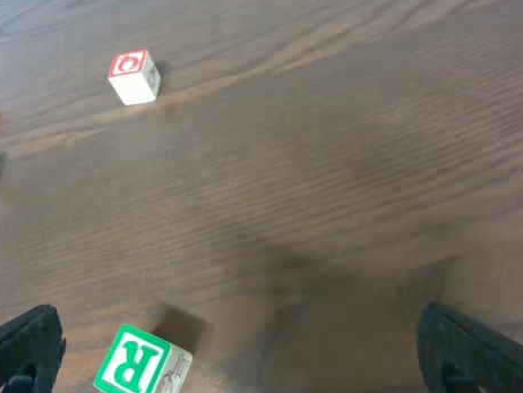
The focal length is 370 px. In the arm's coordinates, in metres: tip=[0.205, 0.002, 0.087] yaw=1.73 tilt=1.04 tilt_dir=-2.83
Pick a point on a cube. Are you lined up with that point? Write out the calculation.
Cube: at (133, 76)
Spot straight below the gripper: (285, 385)
Offset right in the image ≈ -0.101 m
Offset up in the image ≈ 0.216 m
Image right, in the arm's axes = (cos(yaw), sin(yaw)) = (cos(1.73), sin(1.73)) = (-0.159, 0.987)
Image up, in the arm's axes = (-sin(yaw), cos(yaw)) = (-0.987, -0.159)
Move = offset right · image right + offset up · image up = -0.101 · (-0.159, 0.987) + 0.216 · (-0.987, -0.159) = (-0.197, -0.134) m
Target = tip + move = (0.205, 0.002) + (-0.197, -0.134) = (0.008, -0.132) m
Length of the move = √((-0.197)² + (-0.134)²) = 0.238 m
Lined up (within 0.02 m)? 0.238 ≥ 0.02, so no
